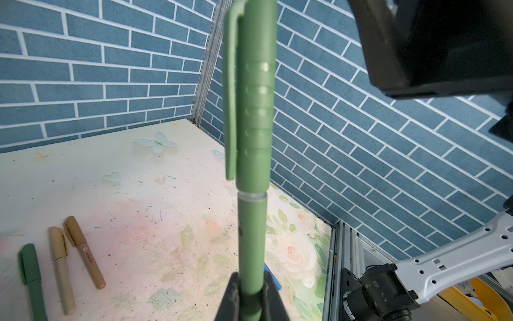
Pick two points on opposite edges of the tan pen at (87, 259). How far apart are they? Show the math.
Real span ≈ 13.6 cm
Edge pixels: (67, 218), (102, 288)
Span in the image = √((102 - 67)² + (288 - 218)²) = 78 px
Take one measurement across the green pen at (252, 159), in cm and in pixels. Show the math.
Real span ≈ 1.6 cm
Edge pixels: (226, 158), (270, 160)
Span in the image = √((270 - 226)² + (160 - 158)²) = 44 px
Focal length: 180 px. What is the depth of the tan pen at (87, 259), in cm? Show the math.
Distance from the camera = focal length · real span / span in the image = 180 · 13.6 / 78 = 31.4 cm
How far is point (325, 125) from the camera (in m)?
0.602
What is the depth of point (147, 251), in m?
0.343
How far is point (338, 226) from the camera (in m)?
0.677
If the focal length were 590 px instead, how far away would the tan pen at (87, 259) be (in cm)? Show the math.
Distance from the camera = focal length · real span / span in the image = 590 · 13.6 / 78 = 102.9 cm
